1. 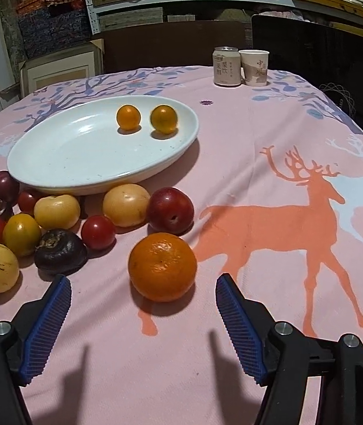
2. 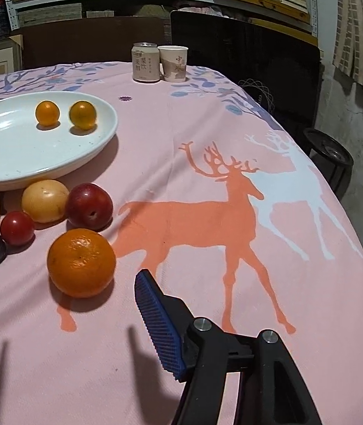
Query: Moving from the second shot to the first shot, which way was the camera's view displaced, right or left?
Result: Left.
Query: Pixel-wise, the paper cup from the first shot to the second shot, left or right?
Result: Left.
